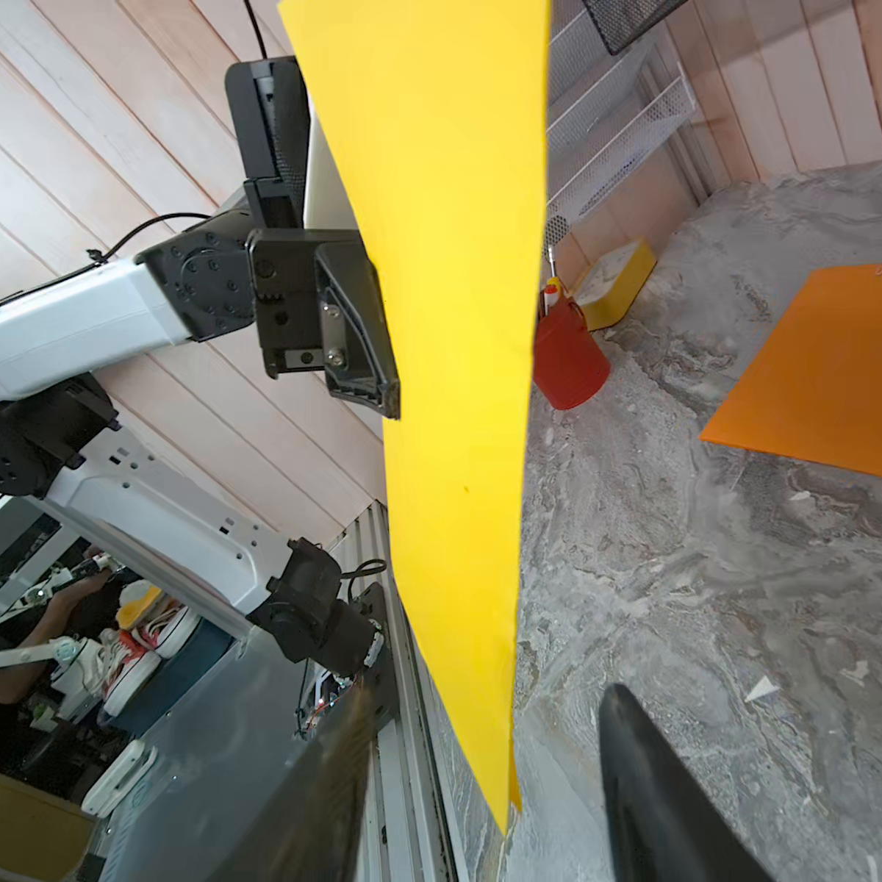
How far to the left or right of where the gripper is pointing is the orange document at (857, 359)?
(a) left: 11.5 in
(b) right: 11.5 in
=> (b) right: 11.5 in
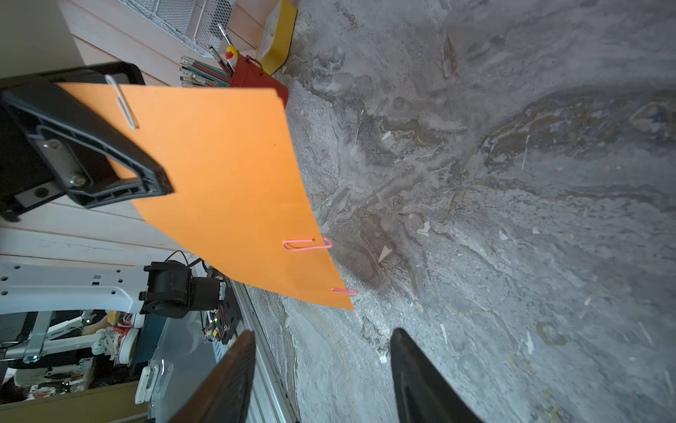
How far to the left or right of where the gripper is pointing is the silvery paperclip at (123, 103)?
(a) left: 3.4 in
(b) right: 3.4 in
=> (a) left: 3.4 in
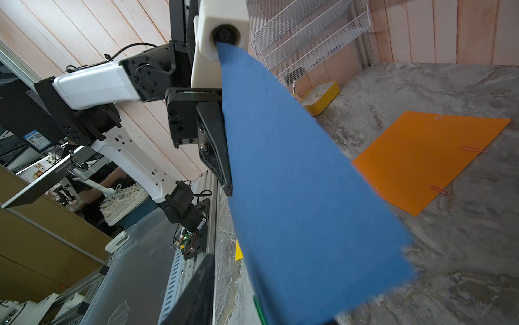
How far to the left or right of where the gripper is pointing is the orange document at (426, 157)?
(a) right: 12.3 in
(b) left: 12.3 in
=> (a) right: 12.3 in
